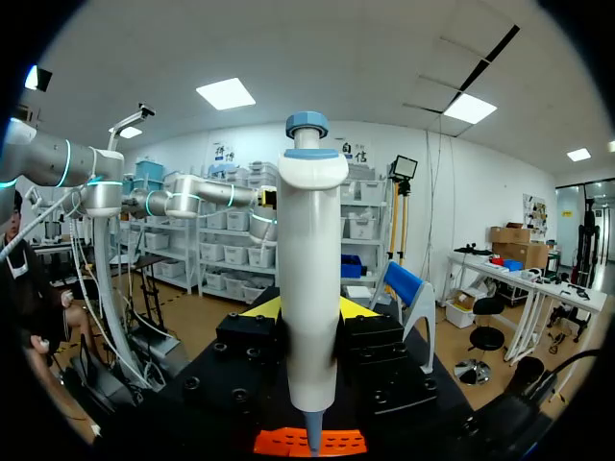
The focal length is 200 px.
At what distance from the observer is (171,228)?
2417 millimetres

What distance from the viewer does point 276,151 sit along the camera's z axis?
281.0 cm

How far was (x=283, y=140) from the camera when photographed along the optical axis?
2.798 m

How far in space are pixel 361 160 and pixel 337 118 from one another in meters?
0.729

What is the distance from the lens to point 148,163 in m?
2.592

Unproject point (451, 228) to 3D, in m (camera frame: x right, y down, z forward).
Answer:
(2.108, 0.051, 2.545)

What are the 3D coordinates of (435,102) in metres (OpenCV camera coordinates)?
(1.504, -1.485, 1.784)

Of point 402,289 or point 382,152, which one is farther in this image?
point 382,152

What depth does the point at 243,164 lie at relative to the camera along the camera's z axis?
286.4 centimetres

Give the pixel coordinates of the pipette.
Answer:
[309,288]

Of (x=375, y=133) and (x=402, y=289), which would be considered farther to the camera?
(x=375, y=133)

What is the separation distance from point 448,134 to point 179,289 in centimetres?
489.1

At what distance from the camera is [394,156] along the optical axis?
103.43 inches

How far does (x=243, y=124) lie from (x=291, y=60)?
1.660 meters

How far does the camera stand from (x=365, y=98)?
204.5cm

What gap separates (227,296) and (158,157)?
122.89 inches

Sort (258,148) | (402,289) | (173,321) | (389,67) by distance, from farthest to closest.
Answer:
1. (258,148)
2. (173,321)
3. (389,67)
4. (402,289)

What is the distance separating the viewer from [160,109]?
195.9cm
